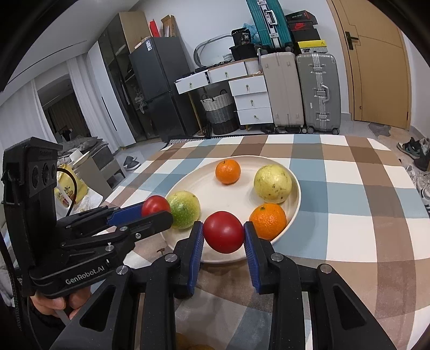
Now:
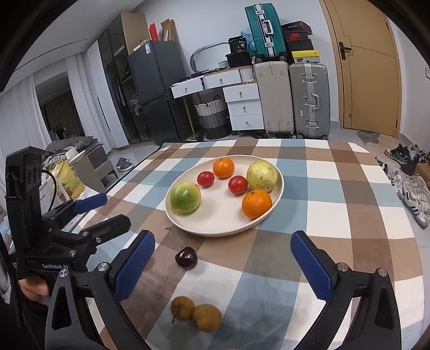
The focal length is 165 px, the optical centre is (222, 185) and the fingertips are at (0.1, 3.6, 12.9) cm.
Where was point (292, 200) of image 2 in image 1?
[311, 213]
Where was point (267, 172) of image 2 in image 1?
[281, 179]
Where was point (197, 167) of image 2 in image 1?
[199, 169]
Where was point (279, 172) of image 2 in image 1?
[294, 177]
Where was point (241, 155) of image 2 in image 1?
[248, 156]
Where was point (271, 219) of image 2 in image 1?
[286, 238]
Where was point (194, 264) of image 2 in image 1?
[190, 294]
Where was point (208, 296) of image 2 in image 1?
[206, 333]
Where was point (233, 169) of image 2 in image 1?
[238, 173]
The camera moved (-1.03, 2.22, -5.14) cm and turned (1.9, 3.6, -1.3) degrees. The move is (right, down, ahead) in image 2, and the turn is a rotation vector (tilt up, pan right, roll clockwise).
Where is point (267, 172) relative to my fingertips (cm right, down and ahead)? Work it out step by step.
In image 1: (281, 179)
Lens distortion: small
With the camera's turn undone = (281, 179) rotated by (-1.9, -3.6, 1.3) degrees = (270, 186)
Parallax in y = 186 - 172 = 14 px
Pixels from centre = 186 - 185 = 1 px
Depth = (focal length * move down - pixels from centre * move ahead) / parallax = (165 * 2.22 - 1 * (-5.14)) / 14 = (366.3 - (-5.14)) / 14 = 371.44 / 14 = 26.5 cm
Right of the camera: about 7.4 cm
Down from the camera: about -2.2 cm
From the fingertips = (right, down, depth) - fingertips = (7.4, -2.2, 26.5) - (0.1, 3.6, 12.9) = (7.3, -5.8, 13.6) cm
Between the fingers? no
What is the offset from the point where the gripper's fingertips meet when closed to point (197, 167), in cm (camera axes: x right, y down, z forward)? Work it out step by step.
In image 1: (199, 169)
Lens distortion: small
With the camera's turn undone = (199, 169) rotated by (-1.9, -3.6, 1.3) degrees = (189, 174)
Parallax in x = 189 - 197 = -8 px, too small to triangulate
Depth by eye: about 35.8 cm
Right of the camera: about -5.6 cm
Down from the camera: about -4.1 cm
From the fingertips = (right, down, depth) - fingertips = (-5.6, -4.1, 35.8) - (0.1, 3.6, 12.9) = (-5.7, -7.7, 22.9) cm
Between the fingers? no
